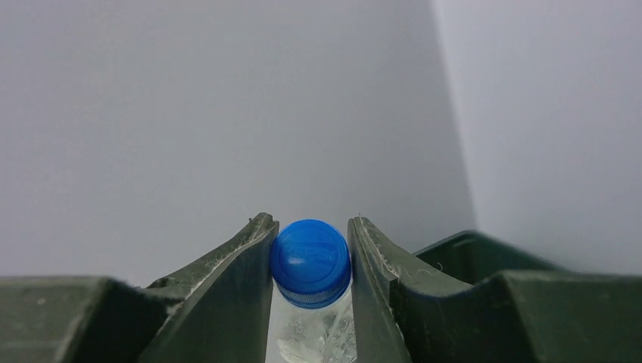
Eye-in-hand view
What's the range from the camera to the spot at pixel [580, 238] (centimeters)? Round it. 47cm
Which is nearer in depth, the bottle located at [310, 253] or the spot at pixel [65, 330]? the spot at pixel [65, 330]
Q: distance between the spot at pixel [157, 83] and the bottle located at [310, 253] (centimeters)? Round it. 51cm
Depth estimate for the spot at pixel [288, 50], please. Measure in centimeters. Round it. 56cm
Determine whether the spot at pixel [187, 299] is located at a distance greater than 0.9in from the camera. yes
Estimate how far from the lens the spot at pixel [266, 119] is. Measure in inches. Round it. 23in
